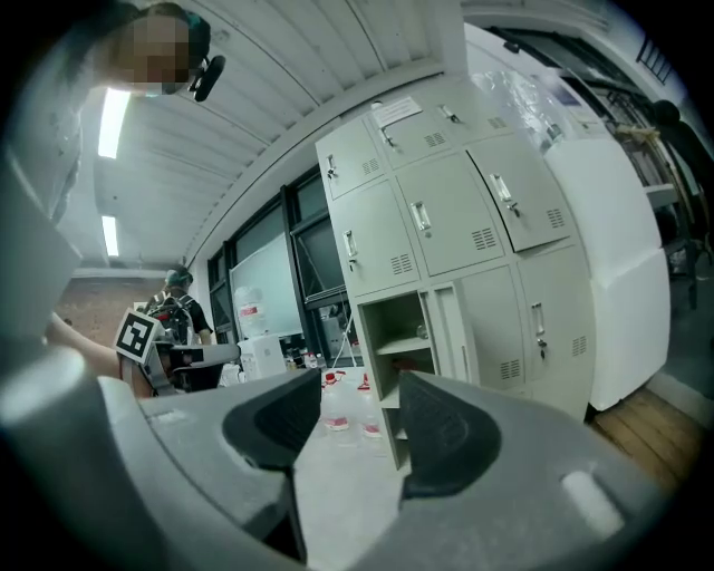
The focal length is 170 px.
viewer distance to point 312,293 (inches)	68.8
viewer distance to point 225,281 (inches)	98.4
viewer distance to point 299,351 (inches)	68.1
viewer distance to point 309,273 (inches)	70.6
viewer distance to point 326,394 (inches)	38.9
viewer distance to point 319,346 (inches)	67.5
